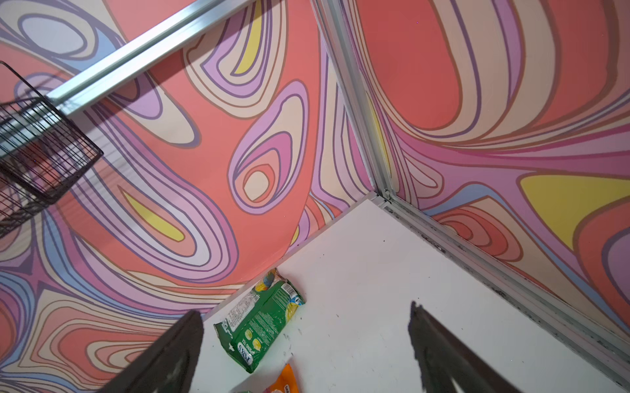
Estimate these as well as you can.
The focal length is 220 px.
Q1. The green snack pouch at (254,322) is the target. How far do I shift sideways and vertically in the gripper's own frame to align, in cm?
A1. 9.6 centimetres to the left, 29.7 centimetres down

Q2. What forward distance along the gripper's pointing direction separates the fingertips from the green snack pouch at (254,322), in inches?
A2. 8.3 inches

